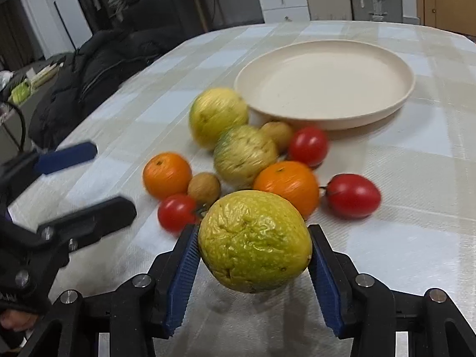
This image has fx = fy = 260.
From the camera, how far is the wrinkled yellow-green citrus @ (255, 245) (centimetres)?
About 9.2 centimetres

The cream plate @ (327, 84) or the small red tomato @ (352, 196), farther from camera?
The cream plate

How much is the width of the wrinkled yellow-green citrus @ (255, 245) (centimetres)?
About 4.4 centimetres

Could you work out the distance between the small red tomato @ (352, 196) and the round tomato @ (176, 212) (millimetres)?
About 113 millimetres

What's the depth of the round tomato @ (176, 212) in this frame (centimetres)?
About 16.3 centimetres

